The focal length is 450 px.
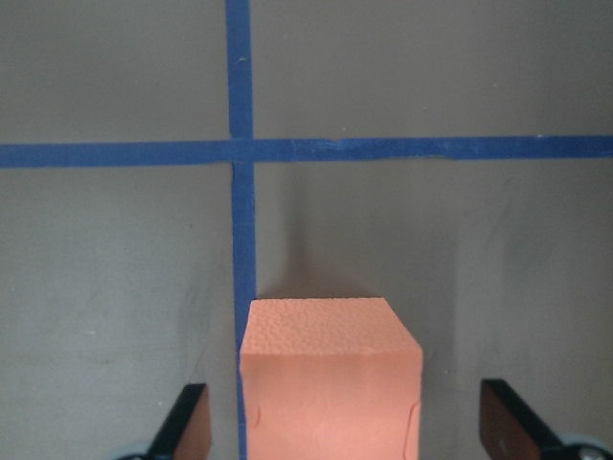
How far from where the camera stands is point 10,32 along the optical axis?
0.179 metres

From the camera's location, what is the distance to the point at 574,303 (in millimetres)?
202

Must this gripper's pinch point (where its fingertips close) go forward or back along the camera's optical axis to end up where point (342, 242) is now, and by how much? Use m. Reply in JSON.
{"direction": "forward", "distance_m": 0.034}

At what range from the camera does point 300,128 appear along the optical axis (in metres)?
0.188

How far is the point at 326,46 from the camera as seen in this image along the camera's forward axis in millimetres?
184

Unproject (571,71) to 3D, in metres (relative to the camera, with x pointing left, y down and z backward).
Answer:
(-0.112, -0.068, -0.189)

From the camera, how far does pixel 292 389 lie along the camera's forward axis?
0.462ft

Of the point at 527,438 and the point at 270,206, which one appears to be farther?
the point at 270,206

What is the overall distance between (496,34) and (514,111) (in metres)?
0.033

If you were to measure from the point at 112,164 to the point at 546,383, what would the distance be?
0.717ft

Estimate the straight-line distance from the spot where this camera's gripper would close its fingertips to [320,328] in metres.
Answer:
0.024

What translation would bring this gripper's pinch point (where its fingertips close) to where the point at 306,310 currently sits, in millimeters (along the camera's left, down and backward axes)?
(13, -26, -18)

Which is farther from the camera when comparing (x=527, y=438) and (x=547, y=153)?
(x=547, y=153)

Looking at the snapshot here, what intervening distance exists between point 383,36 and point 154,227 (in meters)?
0.125

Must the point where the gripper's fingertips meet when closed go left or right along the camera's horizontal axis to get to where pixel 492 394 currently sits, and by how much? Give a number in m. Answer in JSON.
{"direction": "right", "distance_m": 0.044}

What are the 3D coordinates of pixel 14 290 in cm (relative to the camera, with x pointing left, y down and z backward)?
(12.7, 2.6, -19.3)

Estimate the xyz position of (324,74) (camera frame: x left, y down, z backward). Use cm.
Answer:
(-0.7, -6.5, -18.5)

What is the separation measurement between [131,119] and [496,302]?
0.178 meters

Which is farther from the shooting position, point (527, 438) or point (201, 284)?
point (201, 284)

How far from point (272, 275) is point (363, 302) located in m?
0.041

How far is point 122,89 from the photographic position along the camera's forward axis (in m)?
0.183

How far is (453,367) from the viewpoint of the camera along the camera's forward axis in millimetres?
204

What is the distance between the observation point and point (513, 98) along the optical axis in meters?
0.189

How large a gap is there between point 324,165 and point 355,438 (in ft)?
0.348

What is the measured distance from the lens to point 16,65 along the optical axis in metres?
0.180
